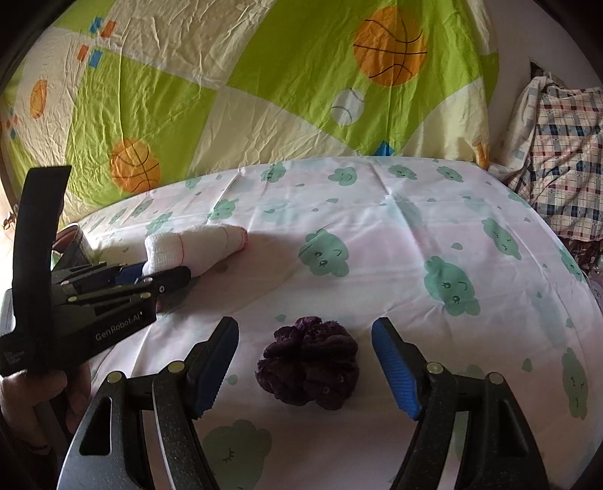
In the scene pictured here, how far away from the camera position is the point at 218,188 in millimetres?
365

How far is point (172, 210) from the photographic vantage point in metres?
0.339

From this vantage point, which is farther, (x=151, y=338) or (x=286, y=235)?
(x=286, y=235)

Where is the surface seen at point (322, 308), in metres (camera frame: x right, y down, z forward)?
(0.013, 0.036, 0.167)

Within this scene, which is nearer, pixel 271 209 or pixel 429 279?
pixel 429 279

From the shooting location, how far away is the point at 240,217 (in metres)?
0.276

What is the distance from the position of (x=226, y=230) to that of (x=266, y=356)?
12.4 centimetres

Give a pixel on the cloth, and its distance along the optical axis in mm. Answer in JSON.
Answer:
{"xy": [196, 249], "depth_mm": 164}

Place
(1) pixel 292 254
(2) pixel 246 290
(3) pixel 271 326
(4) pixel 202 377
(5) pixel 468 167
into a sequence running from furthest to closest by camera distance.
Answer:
(5) pixel 468 167
(1) pixel 292 254
(2) pixel 246 290
(3) pixel 271 326
(4) pixel 202 377

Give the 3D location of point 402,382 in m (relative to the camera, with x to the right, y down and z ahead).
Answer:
(0.037, 0.046, 0.073)

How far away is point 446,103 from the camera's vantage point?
0.287 m

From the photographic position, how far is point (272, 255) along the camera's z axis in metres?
0.216

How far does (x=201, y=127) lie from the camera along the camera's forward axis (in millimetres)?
346

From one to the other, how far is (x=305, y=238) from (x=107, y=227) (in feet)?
1.477

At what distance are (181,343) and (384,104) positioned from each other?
1.439ft

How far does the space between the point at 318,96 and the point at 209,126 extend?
20.3cm

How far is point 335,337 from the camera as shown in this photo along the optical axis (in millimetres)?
119

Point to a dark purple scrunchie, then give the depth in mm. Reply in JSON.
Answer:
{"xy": [309, 362], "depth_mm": 110}

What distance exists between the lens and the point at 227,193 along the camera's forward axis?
0.340 metres
